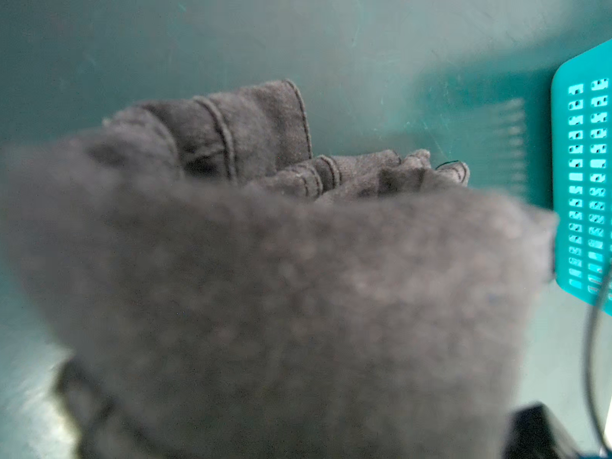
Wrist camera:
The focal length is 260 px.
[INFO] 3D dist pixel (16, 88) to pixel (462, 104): 0.21 m
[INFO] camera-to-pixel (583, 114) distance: 0.18 m
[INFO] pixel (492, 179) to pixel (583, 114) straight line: 0.08 m
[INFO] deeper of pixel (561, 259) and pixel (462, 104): Pixel (561, 259)
